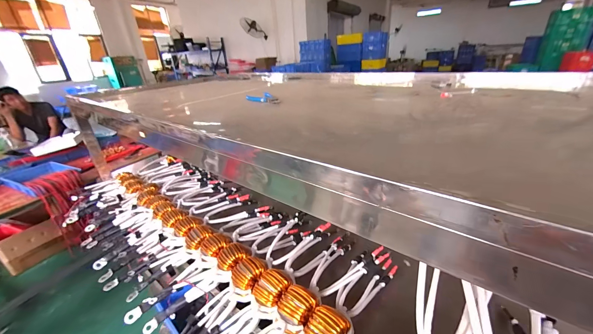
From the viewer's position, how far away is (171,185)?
959 mm

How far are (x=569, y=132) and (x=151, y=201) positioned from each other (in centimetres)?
99.6

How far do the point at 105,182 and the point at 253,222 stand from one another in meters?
0.70

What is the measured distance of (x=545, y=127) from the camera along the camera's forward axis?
325mm

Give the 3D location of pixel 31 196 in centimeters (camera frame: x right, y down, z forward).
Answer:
(-163.9, 18.1, 154.1)

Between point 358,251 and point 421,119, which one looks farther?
point 358,251

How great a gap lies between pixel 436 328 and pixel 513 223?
24.1 cm

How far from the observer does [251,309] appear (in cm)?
49.8

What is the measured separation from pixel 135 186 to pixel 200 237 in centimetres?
47.6

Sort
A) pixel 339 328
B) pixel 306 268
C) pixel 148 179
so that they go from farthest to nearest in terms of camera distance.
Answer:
pixel 148 179, pixel 306 268, pixel 339 328

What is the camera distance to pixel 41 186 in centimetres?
155.0

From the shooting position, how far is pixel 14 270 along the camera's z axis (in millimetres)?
1731

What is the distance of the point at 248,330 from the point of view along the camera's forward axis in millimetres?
483

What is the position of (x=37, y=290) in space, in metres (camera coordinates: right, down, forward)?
(-1.646, 0.782, 1.584)

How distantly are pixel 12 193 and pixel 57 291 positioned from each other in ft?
2.25

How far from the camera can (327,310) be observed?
1.489 ft

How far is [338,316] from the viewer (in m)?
0.44

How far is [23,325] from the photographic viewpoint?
145.4 cm

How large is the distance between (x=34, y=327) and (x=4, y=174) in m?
1.02

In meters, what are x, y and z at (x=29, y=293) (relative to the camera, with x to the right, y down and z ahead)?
(-1.697, 0.802, 1.582)

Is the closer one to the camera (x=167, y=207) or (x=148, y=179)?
(x=167, y=207)

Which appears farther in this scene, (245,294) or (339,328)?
(245,294)

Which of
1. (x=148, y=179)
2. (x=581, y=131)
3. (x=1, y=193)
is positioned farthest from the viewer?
(x=1, y=193)
